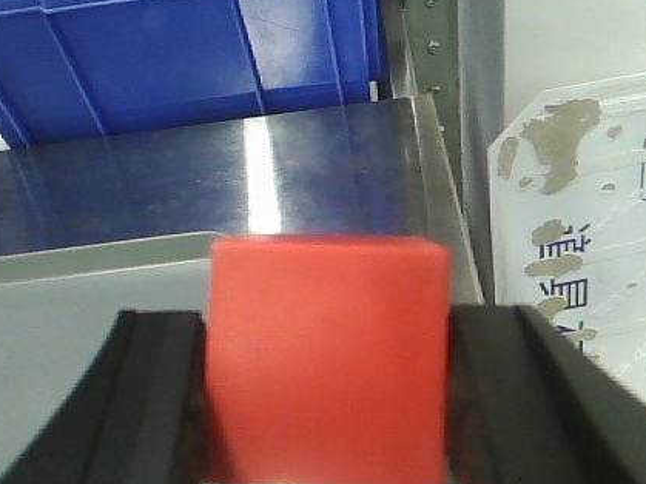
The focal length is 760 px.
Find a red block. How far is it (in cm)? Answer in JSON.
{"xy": [329, 326], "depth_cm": 10.2}
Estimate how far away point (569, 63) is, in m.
0.816
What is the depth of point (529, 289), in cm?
97.6
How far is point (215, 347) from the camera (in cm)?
10.4
